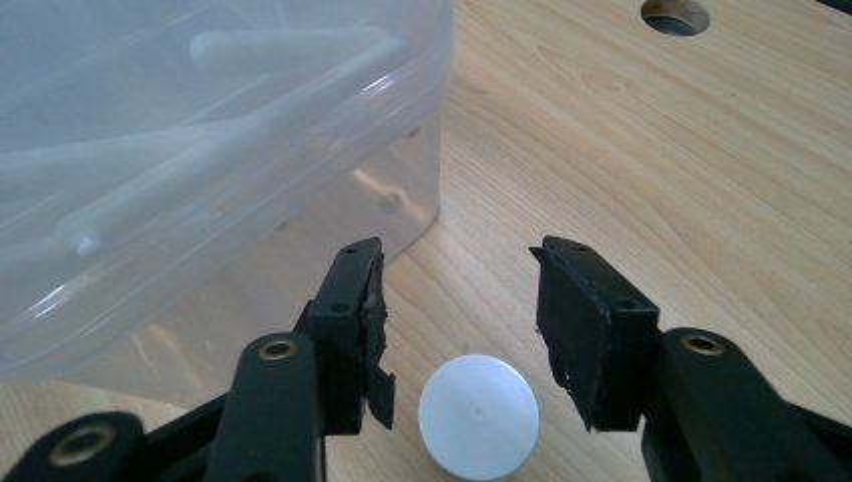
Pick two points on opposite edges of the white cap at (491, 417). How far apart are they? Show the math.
True size ≈ 4.0 cm
Endpoints: (418, 417), (539, 417)
Apparent size = 539 - 418 = 121 px
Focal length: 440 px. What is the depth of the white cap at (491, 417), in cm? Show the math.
Depth = focal length × true size / apparent size = 440 × 4.0 / 121 = 14.5 cm
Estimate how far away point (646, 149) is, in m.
0.264
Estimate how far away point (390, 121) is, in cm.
14.9
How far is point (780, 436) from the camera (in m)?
0.050
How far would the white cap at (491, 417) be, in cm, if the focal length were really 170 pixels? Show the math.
Depth = focal length × true size / apparent size = 170 × 4.0 / 121 = 5.6 cm
